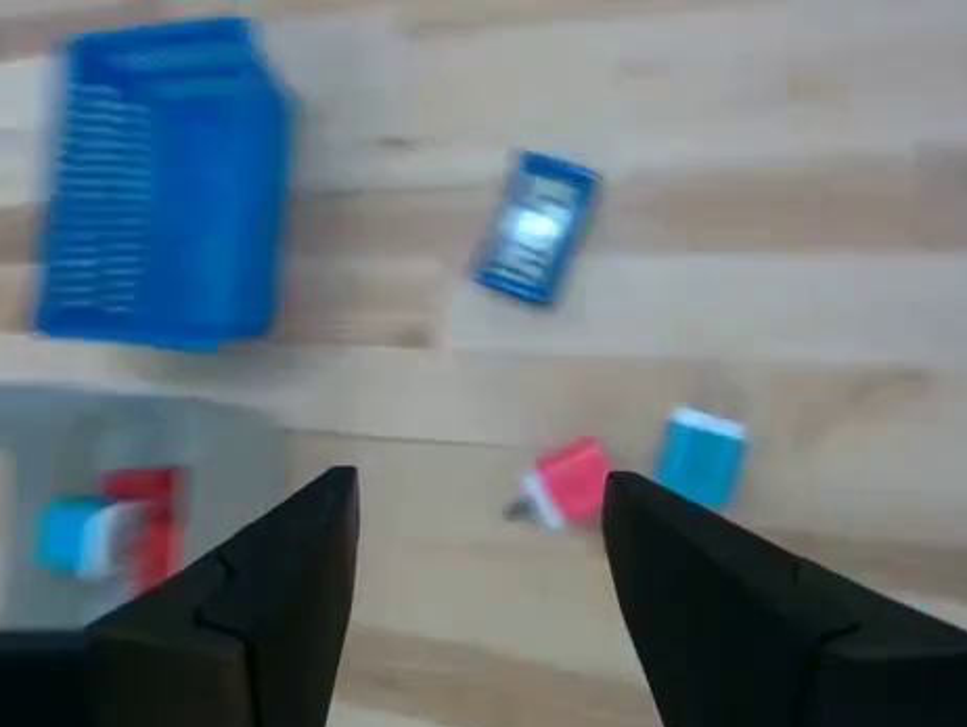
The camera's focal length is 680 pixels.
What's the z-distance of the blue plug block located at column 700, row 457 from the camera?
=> 26.0 cm.
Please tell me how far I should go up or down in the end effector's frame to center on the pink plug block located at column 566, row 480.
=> Down by 7.8 cm.
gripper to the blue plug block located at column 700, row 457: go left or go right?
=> Right.
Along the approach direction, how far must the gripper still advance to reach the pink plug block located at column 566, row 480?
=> 14.8 cm.
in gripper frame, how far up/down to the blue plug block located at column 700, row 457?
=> Down by 6.3 cm.
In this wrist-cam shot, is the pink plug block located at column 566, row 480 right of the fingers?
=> Yes.
